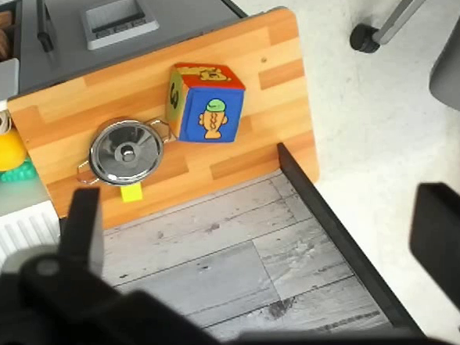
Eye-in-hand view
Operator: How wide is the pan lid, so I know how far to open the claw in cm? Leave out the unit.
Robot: 10
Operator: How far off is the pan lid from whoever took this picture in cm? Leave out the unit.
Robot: 79
